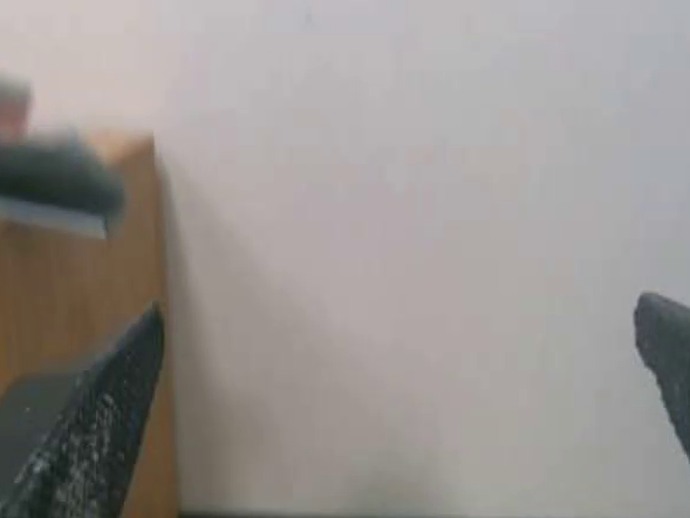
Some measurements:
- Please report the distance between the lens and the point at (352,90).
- 0.659m
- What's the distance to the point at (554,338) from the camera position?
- 0.726m
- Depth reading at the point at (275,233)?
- 0.697m
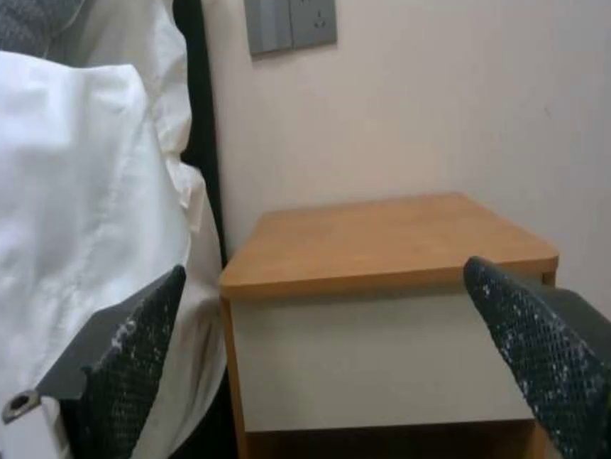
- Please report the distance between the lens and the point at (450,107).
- 0.687m
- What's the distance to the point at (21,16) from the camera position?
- 0.354m
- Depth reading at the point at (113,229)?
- 0.171m
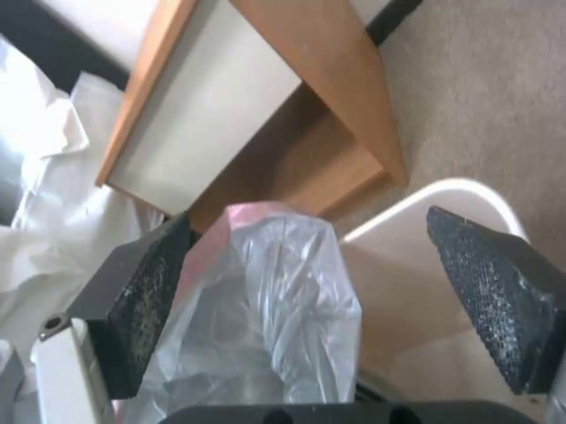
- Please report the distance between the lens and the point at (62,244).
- 0.526m
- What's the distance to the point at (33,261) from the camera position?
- 0.428m
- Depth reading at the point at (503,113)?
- 0.467m
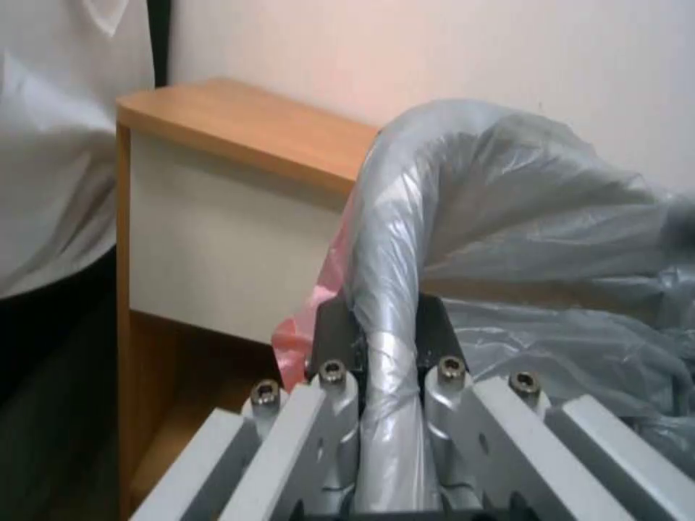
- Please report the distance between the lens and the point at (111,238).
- 0.431m
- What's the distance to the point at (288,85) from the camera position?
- 0.620m
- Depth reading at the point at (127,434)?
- 0.445m
